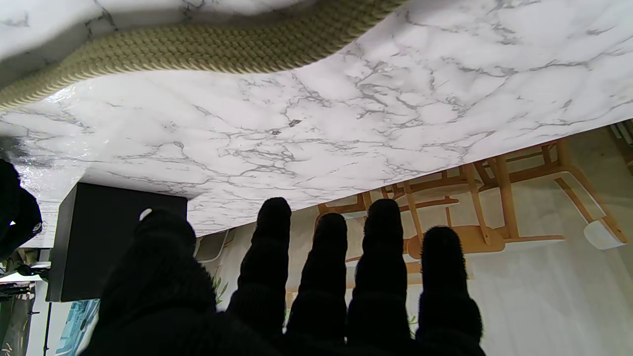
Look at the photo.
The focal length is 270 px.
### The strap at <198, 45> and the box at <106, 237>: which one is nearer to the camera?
The strap

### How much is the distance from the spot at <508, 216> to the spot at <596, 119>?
268 mm

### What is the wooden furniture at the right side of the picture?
It looks like wooden chairs, seen upside down.

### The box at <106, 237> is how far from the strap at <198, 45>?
322 mm

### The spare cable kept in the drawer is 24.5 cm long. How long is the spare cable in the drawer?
24.5 cm

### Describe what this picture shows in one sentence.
An upside-down view shows black gripper fingers in front of a white marble-patterned surface with a greenish woven cord on it, a black box-like object to the left and wooden chairs in the background.

